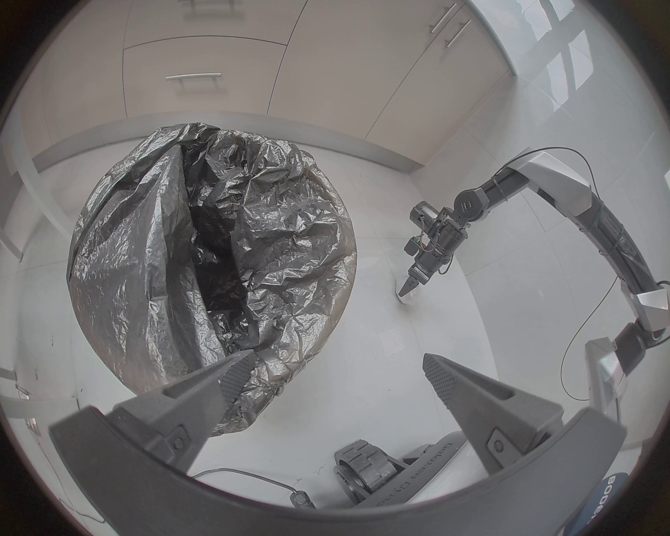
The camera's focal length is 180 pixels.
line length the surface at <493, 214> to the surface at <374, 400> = 80 cm.
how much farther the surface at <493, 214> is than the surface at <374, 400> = 24 cm.
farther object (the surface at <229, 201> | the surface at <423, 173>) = The surface at <423, 173>.
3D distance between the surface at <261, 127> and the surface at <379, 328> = 73 cm.
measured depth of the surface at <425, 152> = 72 cm.
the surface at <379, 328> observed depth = 42 cm.
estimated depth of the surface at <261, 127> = 49 cm.
